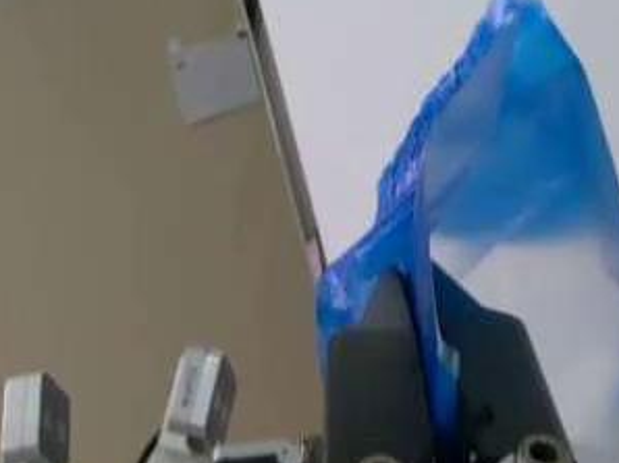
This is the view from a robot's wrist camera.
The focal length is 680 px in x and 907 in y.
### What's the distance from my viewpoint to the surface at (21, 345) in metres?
2.17

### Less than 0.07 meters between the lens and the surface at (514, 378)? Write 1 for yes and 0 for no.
0

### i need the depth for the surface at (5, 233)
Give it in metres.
2.19

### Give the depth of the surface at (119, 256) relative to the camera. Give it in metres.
2.26

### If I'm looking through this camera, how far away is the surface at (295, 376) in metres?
2.35

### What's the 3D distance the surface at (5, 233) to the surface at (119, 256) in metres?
0.35

